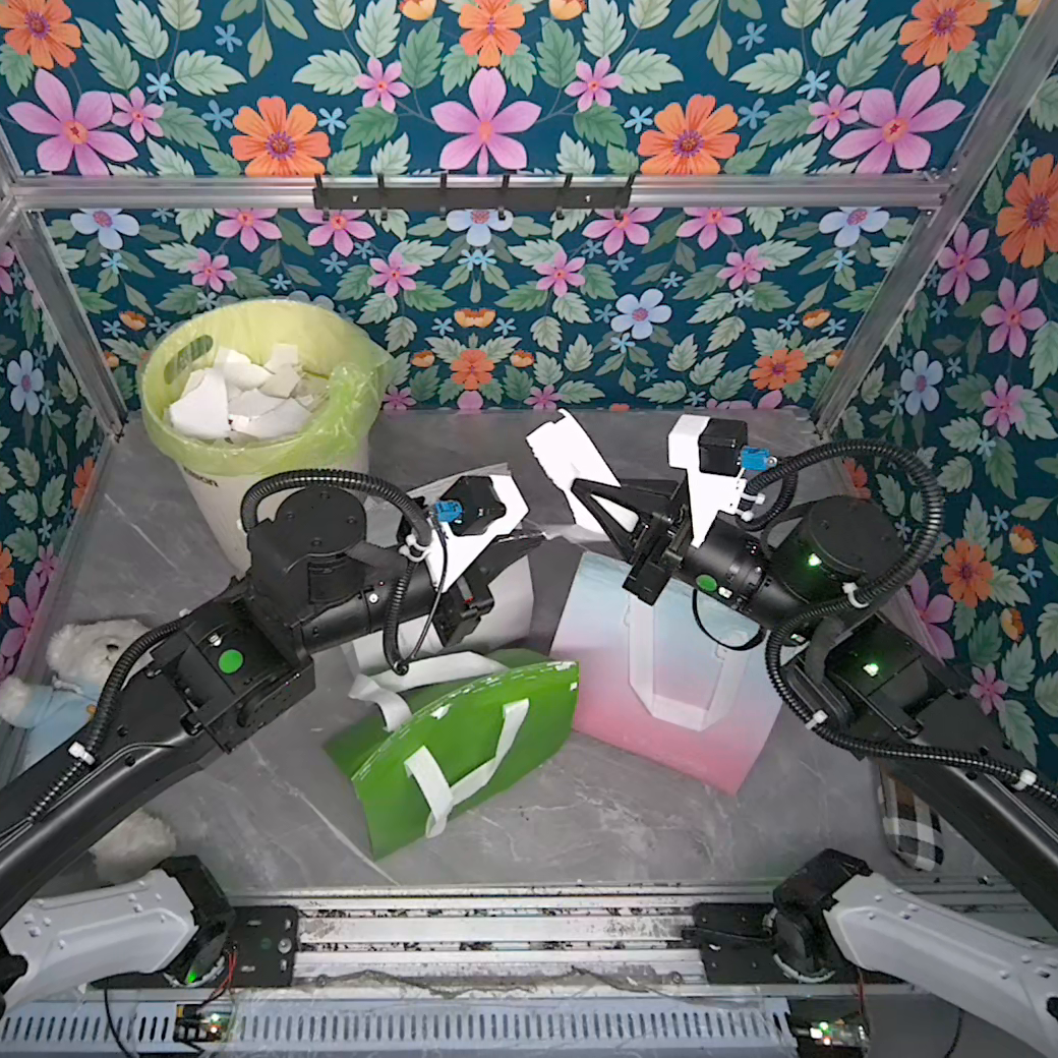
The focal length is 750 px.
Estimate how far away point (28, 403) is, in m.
1.040
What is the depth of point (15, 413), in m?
1.015
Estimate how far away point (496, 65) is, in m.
0.848
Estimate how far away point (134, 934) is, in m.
0.578
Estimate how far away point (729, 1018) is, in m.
0.714
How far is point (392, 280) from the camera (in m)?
1.077
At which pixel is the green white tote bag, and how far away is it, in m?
(446, 738), 0.687 m
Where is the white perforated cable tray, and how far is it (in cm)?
(680, 1027), 71.3 cm
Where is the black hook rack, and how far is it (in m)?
(380, 198), 0.928 m
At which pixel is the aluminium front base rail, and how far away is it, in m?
(378, 954), 0.765 m
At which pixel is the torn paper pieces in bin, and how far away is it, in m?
(274, 398), 0.907 m
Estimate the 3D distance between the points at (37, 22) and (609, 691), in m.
0.954
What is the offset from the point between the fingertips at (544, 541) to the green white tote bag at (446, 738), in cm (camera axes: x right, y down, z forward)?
-7.6, 18.9, 10.2
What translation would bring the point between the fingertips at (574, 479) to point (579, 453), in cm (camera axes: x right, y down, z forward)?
0.1, -2.1, -1.8
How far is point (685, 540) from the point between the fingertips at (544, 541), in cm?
10.5
